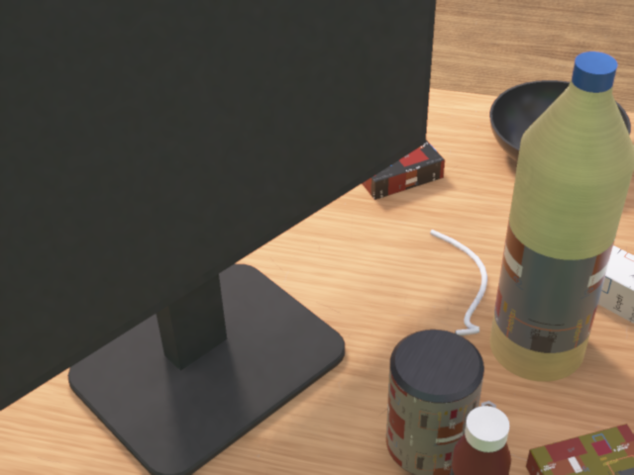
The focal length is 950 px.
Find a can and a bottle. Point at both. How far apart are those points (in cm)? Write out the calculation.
Can: at (431, 399), depth ≈ 72.1 cm
Bottle: at (562, 226), depth ≈ 73.7 cm
Offset across the image ≈ 16.7 cm
Depth offset = 73.7 − 72.1 = 1.6 cm
Straight-line distance = √(offset across the image² + depth offset²) = √(16.7² + 1.6²) = 16.8 cm
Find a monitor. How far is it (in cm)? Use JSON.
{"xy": [181, 194], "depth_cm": 73.8}
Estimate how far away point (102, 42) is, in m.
0.613
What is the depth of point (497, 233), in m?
1.012
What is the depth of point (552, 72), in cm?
242.2
